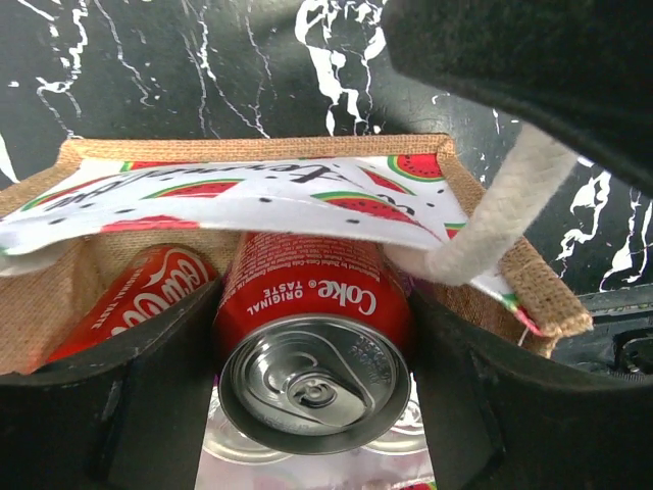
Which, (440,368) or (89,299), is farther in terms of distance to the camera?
(89,299)

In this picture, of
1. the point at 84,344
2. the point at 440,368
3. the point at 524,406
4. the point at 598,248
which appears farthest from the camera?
the point at 598,248

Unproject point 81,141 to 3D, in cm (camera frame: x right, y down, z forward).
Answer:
(-13.5, -6.0, 22.4)

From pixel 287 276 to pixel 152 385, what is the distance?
1.72 inches

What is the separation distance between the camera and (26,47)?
0.21 m

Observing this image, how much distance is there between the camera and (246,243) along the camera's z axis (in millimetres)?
143

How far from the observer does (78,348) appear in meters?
0.17

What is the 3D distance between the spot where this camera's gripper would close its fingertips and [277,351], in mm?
44

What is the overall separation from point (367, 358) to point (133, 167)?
0.580 ft

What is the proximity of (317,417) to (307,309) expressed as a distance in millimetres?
35

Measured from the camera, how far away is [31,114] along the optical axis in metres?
0.22

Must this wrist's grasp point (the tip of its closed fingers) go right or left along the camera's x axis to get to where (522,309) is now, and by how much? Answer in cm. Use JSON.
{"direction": "right", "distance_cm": 6.0}

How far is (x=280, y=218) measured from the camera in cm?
10.3

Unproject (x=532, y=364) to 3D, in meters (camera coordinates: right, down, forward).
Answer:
(0.043, 0.024, 0.080)

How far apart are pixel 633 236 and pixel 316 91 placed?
23.0 cm

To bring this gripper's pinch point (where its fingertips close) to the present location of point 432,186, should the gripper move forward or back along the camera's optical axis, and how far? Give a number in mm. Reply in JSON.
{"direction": "forward", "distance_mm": 53}

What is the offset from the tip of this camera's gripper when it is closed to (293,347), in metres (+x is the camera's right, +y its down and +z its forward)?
(-0.005, 0.008, -0.043)

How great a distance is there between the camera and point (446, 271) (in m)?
0.10

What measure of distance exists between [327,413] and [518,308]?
0.06 m

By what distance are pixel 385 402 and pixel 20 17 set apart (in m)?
0.25

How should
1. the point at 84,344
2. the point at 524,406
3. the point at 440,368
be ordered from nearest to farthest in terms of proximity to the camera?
1. the point at 524,406
2. the point at 440,368
3. the point at 84,344

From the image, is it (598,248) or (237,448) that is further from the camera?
(598,248)

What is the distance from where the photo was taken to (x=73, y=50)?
0.21 m

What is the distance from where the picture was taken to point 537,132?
0.06 metres

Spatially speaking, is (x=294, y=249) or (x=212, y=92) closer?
(x=294, y=249)

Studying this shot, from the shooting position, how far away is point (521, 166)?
0.07 meters

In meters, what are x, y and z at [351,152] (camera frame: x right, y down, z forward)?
(0.018, -0.055, 0.231)
